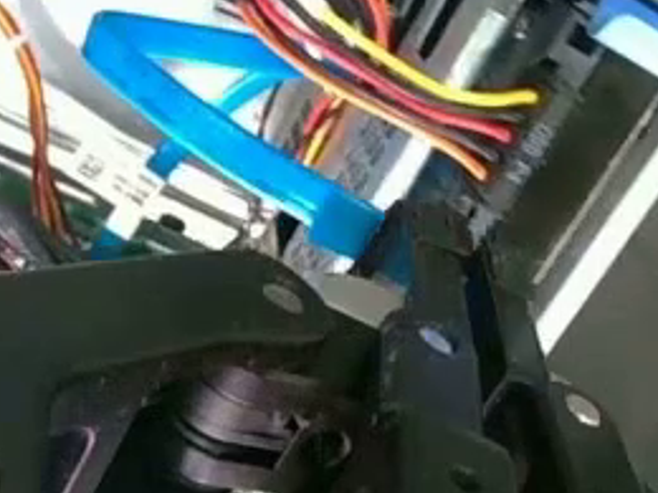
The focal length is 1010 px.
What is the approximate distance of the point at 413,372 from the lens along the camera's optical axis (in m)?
0.107

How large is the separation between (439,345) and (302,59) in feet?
0.241

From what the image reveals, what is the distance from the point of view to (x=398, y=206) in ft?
0.501

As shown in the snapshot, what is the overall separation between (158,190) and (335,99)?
0.060 meters

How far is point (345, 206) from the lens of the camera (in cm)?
15.8

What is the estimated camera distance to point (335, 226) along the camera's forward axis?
157 millimetres

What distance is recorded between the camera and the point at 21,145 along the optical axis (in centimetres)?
31.9

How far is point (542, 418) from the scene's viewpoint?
0.389 feet

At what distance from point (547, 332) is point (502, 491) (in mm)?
103

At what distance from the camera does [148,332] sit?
94 millimetres

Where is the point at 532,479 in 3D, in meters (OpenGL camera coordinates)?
(0.024, -0.027, -0.115)

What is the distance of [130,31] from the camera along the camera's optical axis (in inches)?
7.15

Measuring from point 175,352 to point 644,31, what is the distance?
10.1cm

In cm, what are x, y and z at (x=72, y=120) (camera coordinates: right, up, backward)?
(-8.0, 3.9, -32.5)

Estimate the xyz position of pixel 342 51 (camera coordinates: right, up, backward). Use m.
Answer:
(0.003, 0.032, -0.170)

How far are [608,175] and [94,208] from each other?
15.9cm

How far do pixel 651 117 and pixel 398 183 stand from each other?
46mm

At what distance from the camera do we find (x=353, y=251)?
15.9cm
